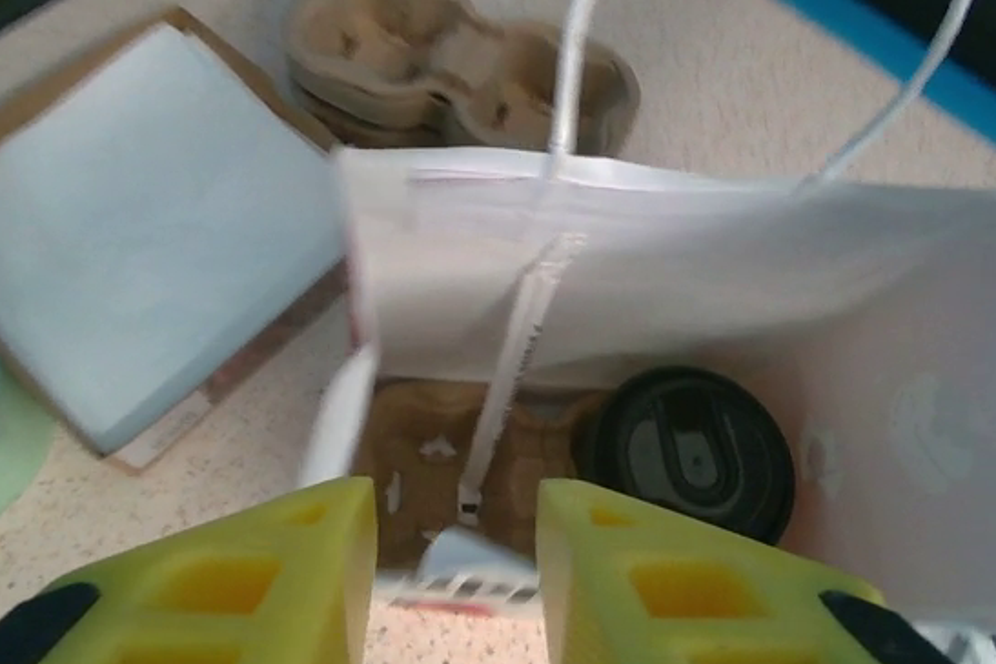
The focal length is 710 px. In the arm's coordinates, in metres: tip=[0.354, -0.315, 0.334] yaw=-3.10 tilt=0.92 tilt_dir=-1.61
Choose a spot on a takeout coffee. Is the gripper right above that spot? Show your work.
Takeout coffee: at (687, 455)
Spot straight below the gripper: (422, 546)
Offset right in the picture: about 0.118 m
Offset up in the picture: about 0.045 m
Picture right, in the arm's axes = (cos(yaw), sin(yaw)) = (cos(-3.10), sin(-3.10)) = (-0.999, -0.042)
Picture up, in the arm's axes = (-sin(yaw), cos(yaw)) = (0.042, -0.999)
Move = offset right * picture right + offset up * picture up = 0.118 * (-0.999, -0.042) + 0.045 * (0.042, -0.999) = (-0.116, -0.050) m
Goal = tip + move = (0.354, -0.315) + (-0.116, -0.050) = (0.238, -0.365) m
Distance to move = sqrt((-0.116)^2 + (-0.050)^2) = 0.126 m
Lined up (within 0.02 m)? 0.126 >= 0.02, so no
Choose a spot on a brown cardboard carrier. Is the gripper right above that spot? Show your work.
Brown cardboard carrier: at (428, 455)
Spot straight below the gripper: (422, 546)
Offset right in the picture: about 0.016 m
Offset up in the picture: about 0.062 m
Picture right, in the arm's axes = (cos(yaw), sin(yaw)) = (cos(-3.10), sin(-3.10)) = (-0.999, -0.042)
Picture up, in the arm's axes = (-sin(yaw), cos(yaw)) = (0.042, -0.999)
Move = offset right * picture right + offset up * picture up = 0.016 * (-0.999, -0.042) + 0.062 * (0.042, -0.999) = (-0.013, -0.063) m
Goal = tip + move = (0.354, -0.315) + (-0.013, -0.063) = (0.341, -0.378) m
Distance to move = sqrt((-0.013)^2 + (-0.063)^2) = 0.064 m
Lined up (within 0.02 m)? 0.064 >= 0.02, so no
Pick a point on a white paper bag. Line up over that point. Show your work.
White paper bag: at (720, 264)
Spot straight below the gripper: (422, 546)
Offset right in the picture: about 0.104 m
Offset up in the picture: about 0.096 m
Picture right, in the arm's axes = (cos(yaw), sin(yaw)) = (cos(-3.10), sin(-3.10)) = (-0.999, -0.042)
Picture up, in the arm's axes = (-sin(yaw), cos(yaw)) = (0.042, -0.999)
Move = offset right * picture right + offset up * picture up = 0.104 * (-0.999, -0.042) + 0.096 * (0.042, -0.999) = (-0.100, -0.100) m
Goal = tip + move = (0.354, -0.315) + (-0.100, -0.100) = (0.254, -0.415) m
Distance to move = sqrt((-0.100)^2 + (-0.100)^2) = 0.141 m
Lined up before moving (within 0.02 m)? 0.141 >= 0.02, so no
